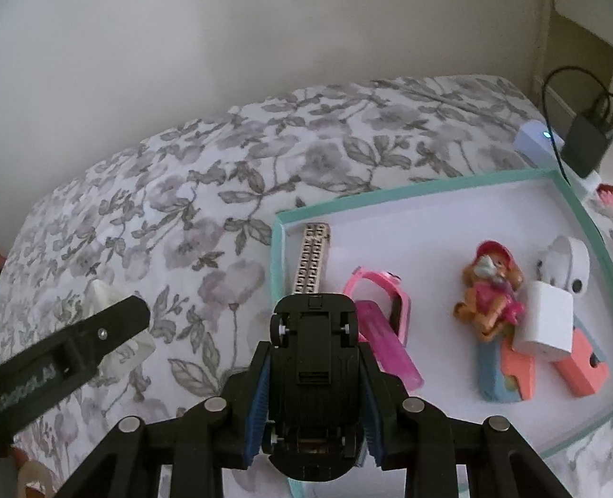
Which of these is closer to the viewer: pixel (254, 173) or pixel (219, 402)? pixel (219, 402)
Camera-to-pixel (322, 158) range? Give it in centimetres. 31.2cm
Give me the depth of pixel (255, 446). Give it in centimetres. 6.8cm
